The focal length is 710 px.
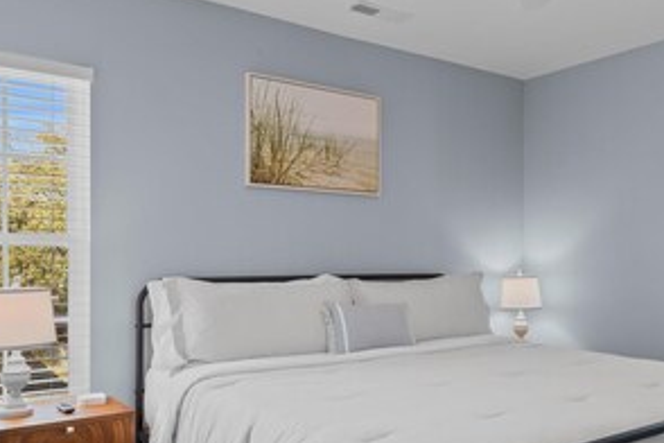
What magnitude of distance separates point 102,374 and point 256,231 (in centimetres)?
110

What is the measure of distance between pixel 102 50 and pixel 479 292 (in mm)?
2539

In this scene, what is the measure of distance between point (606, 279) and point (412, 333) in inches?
64.0

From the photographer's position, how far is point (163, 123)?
3777 millimetres

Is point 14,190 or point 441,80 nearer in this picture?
point 14,190

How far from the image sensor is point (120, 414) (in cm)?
309

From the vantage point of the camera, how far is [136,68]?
12.2 ft

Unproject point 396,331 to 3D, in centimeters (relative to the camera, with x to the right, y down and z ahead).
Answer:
(35, 58, 372)

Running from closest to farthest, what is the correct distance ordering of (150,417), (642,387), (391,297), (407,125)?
1. (642,387)
2. (150,417)
3. (391,297)
4. (407,125)

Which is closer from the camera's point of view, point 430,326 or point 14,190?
point 14,190

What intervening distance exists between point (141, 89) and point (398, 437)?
8.04 feet

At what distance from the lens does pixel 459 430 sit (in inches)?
79.5

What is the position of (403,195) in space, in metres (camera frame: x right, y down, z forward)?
(0.49, -0.17, 4.69)

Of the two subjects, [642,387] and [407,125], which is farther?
[407,125]

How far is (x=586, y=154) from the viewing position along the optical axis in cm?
485

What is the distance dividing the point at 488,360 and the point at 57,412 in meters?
1.94

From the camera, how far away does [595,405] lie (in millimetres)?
2305

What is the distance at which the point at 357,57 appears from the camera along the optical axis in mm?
4544

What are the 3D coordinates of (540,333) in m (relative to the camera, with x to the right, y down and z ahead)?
(1.57, 0.84, 5.12)

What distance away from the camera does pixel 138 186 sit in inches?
145

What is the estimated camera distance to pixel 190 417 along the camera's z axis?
2812 mm

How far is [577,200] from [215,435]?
10.9 ft

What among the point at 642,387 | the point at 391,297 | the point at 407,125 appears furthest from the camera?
the point at 407,125
